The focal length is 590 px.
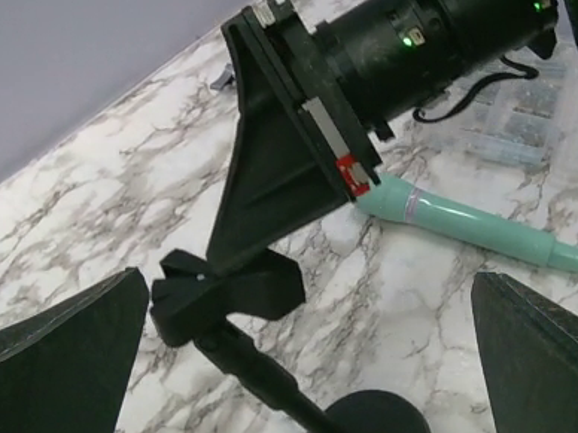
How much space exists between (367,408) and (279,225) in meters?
0.224

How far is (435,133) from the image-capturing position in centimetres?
65.8

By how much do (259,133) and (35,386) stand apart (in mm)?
197

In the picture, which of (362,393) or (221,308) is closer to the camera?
(221,308)

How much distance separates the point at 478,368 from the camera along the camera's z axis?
0.482 m

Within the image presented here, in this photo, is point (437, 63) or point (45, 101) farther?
point (45, 101)

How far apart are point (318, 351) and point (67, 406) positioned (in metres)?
0.421

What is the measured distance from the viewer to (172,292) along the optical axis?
1.054 ft

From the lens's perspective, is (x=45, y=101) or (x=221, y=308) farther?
(x=45, y=101)

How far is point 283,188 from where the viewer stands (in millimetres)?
286

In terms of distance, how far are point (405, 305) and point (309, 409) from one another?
0.184 metres

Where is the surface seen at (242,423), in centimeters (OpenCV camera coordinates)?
(-3.8, 17.2, 48.8)

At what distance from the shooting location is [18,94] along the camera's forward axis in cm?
69.3

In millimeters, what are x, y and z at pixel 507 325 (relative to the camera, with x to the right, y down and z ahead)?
(46, 23, 118)

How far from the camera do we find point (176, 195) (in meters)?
0.662

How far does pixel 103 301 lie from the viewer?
0.127 meters

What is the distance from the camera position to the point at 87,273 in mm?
614

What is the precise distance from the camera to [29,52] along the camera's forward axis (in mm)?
680

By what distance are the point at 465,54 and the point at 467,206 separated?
1.031ft

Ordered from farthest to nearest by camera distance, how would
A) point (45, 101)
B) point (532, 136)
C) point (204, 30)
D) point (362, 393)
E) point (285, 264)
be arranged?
point (204, 30), point (45, 101), point (532, 136), point (362, 393), point (285, 264)

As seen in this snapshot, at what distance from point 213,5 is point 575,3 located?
2.301 ft

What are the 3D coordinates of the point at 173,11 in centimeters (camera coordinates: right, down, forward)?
(-15.5, -27.8, 80.1)

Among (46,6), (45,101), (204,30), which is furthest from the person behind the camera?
(204,30)
